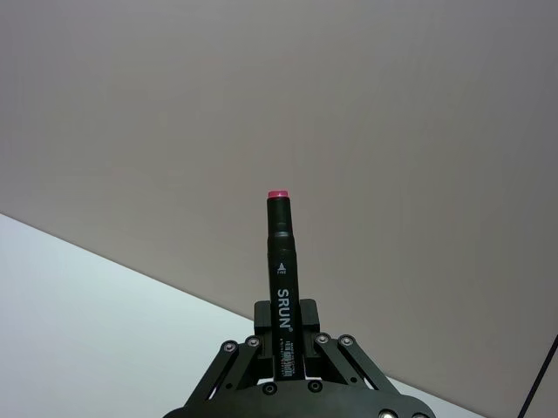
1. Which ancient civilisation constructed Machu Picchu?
The Inca civilisation
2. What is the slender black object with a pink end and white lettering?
A marker pen
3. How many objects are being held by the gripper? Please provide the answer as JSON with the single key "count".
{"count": 1}
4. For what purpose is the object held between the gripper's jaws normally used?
Drawing or colouring
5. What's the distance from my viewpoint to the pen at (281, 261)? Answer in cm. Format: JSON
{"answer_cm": 15.6}
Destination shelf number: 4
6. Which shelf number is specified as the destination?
The specified destination is shelf number 4.
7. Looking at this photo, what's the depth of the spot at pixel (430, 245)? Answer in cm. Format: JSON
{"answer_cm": 34.4}
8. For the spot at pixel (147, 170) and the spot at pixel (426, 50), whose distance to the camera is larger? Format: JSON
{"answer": "spot at pixel (147, 170)"}
